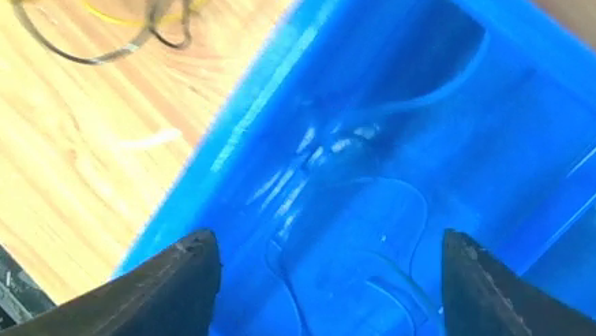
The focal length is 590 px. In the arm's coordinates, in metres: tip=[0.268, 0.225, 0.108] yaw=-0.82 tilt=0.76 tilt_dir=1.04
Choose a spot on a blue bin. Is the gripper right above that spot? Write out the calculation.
Blue bin: at (426, 115)
Spot straight below the gripper: (394, 185)
Error right in the picture: about 0.013 m
Error up in the picture: about 0.027 m
Picture right, in the arm's axes = (cos(yaw), sin(yaw)) = (cos(-0.82), sin(-0.82)) = (0.682, -0.731)
Picture up, in the arm's axes = (-sin(yaw), cos(yaw)) = (0.731, 0.682)
Move = error right * picture right + error up * picture up = 0.013 * (0.682, -0.731) + 0.027 * (0.731, 0.682) = (0.029, 0.009) m
Goal = tip + move = (0.268, 0.225) + (0.029, 0.009) = (0.297, 0.234) m
Length of the move = sqrt(0.029^2 + 0.009^2) = 0.030 m
Lined up (within 0.02 m)? 0.030 >= 0.02, so no
